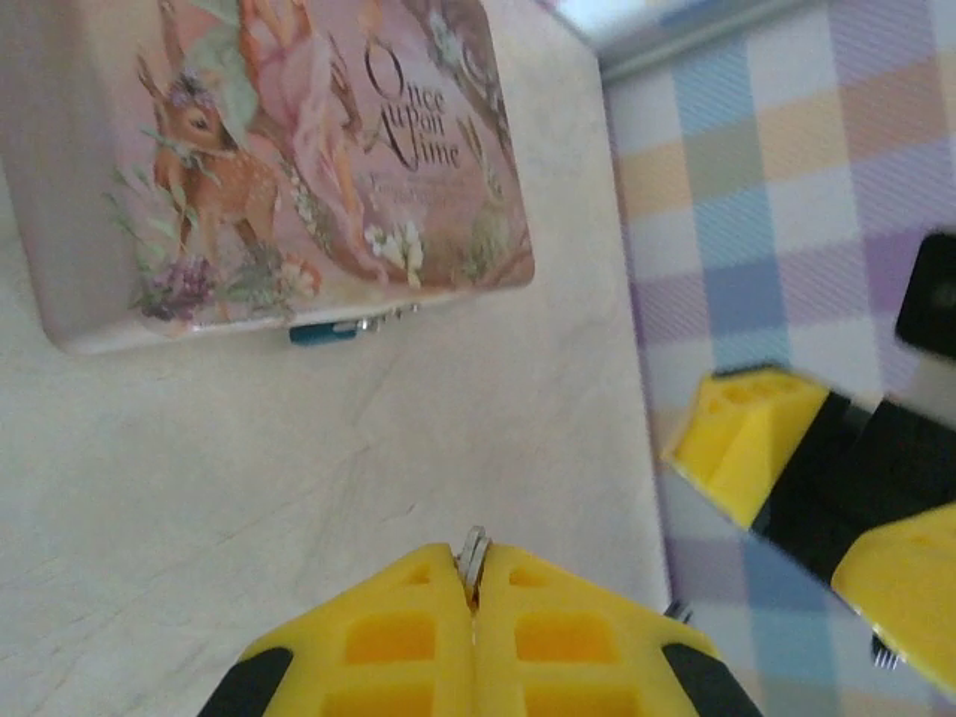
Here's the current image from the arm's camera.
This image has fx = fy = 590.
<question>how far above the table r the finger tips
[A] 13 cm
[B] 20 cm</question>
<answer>B</answer>
